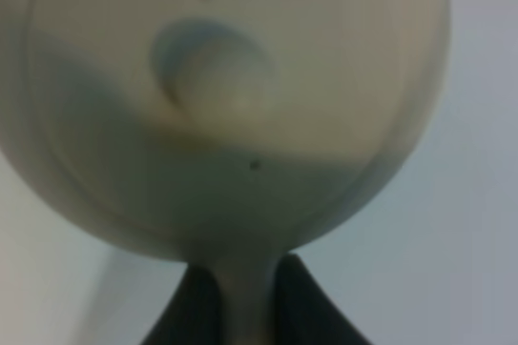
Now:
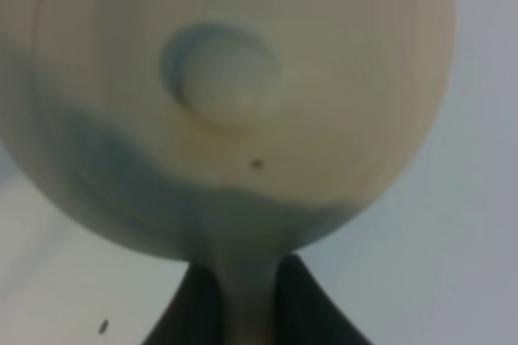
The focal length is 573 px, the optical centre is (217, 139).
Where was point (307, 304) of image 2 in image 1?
on the gripper
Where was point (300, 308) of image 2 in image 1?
on the gripper
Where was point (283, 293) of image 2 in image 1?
on the gripper
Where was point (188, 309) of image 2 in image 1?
on the gripper
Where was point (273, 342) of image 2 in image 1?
on the gripper
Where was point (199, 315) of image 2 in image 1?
on the gripper
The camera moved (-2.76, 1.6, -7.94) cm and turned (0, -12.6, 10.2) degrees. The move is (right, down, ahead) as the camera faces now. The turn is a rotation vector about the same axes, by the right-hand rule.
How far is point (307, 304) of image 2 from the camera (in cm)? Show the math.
Same point in image 1: it moves with the camera, so can't triangulate
Estimated depth ~ 9.4 cm
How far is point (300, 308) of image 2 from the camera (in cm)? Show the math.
Same point in image 1: it moves with the camera, so can't triangulate
Estimated depth ~ 9.3 cm
